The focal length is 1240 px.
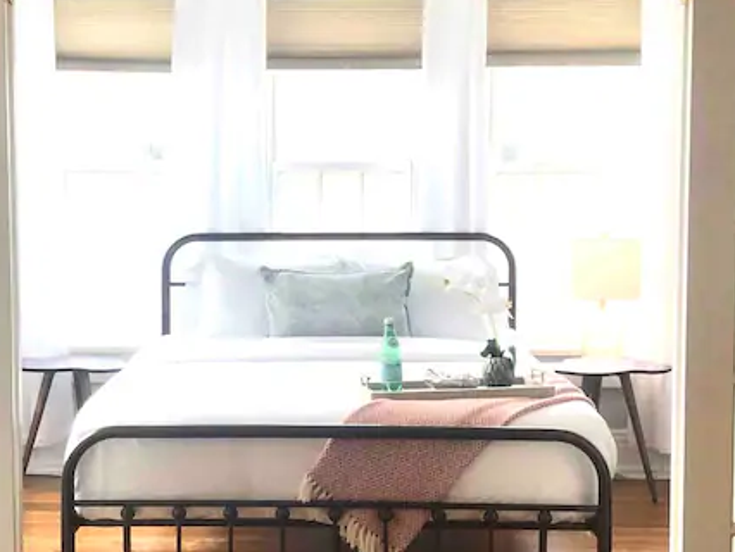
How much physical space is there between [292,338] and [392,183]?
116cm

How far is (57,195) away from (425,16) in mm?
1922

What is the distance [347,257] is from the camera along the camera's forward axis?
18.9 ft

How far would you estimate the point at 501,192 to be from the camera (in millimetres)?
6001

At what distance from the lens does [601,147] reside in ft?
19.6

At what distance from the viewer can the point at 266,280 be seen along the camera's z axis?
5.48 metres

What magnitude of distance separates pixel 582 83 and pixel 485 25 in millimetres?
566

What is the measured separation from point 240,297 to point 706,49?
3.08 meters

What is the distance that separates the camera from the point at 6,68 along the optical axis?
2725 millimetres

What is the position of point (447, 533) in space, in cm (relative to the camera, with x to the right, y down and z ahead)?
(29, 94, 455)

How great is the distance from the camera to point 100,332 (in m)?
5.98

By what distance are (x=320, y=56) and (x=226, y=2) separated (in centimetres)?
51

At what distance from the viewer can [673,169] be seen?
5.64 metres

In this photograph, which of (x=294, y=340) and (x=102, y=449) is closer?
(x=102, y=449)

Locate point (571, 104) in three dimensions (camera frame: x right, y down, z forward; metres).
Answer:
(0.97, -0.82, 5.98)

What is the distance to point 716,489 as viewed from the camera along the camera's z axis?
283 centimetres

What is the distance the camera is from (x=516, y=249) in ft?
19.7

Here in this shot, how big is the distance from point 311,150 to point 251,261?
2.28 feet

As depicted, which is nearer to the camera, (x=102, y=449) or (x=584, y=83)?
(x=102, y=449)

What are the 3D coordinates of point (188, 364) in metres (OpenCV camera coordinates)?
(-0.69, 0.34, 4.72)

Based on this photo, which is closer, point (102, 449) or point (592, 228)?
point (102, 449)
